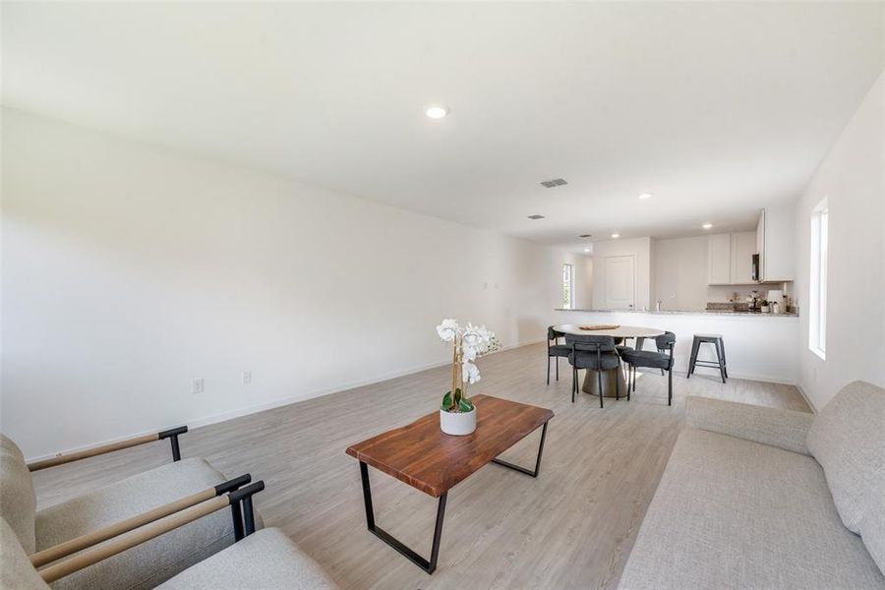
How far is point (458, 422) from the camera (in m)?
1.936
